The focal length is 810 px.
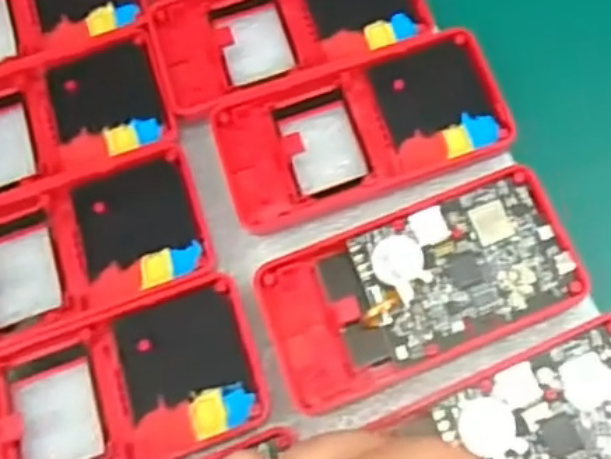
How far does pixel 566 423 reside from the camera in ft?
0.973

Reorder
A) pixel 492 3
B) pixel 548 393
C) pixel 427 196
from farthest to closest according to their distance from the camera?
pixel 492 3 > pixel 427 196 > pixel 548 393

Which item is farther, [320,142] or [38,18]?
[38,18]

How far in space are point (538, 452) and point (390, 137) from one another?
139 mm

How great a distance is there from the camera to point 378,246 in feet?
1.069

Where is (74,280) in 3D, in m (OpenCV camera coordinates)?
(-0.094, 0.019, 0.353)

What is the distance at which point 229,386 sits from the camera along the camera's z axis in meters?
0.326

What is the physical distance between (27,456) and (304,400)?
0.108 meters

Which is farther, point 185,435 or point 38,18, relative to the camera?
point 38,18

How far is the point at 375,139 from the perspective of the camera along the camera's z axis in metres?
0.349

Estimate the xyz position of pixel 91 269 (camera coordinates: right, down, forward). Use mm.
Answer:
(-86, 15, 349)

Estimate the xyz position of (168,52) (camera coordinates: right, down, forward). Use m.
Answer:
(-0.062, -0.082, 0.371)

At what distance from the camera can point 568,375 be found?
30.1 centimetres

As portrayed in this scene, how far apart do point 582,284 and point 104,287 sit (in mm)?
193

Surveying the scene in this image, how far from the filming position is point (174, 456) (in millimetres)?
319

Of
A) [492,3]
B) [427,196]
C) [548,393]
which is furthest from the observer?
[492,3]

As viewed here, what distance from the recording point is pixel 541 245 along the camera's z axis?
0.319 m

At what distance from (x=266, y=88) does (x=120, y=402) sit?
0.141m

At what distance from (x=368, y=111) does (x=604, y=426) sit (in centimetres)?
16.0

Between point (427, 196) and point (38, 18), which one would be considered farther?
point (38, 18)

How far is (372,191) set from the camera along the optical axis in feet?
1.122

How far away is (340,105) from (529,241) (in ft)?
0.343

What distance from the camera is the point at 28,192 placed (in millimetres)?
358
